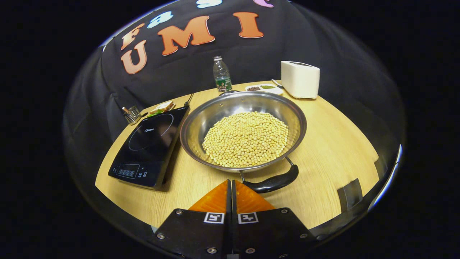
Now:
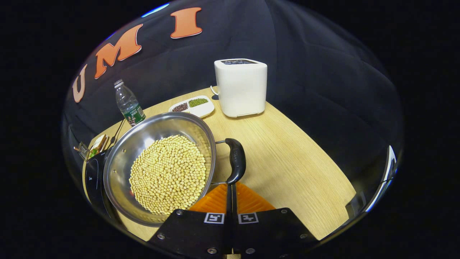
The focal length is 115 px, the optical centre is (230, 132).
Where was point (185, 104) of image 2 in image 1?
[257, 87]
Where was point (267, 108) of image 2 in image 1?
[318, 98]
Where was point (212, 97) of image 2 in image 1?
[277, 86]
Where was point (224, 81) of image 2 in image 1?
[293, 74]
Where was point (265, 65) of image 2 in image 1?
[318, 69]
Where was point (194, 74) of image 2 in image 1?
[259, 69]
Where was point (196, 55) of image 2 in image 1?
[261, 54]
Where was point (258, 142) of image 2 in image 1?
[314, 113]
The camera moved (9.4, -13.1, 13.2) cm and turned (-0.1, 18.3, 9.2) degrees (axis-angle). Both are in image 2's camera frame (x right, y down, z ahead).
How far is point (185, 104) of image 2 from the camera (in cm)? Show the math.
Match in image 1: (257, 87)
Lens distortion: too large to triangulate
Depth ≈ 39.3 cm
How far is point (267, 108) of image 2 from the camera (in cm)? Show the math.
Match in image 1: (318, 98)
Lens distortion: too large to triangulate
Depth ≈ 33.5 cm
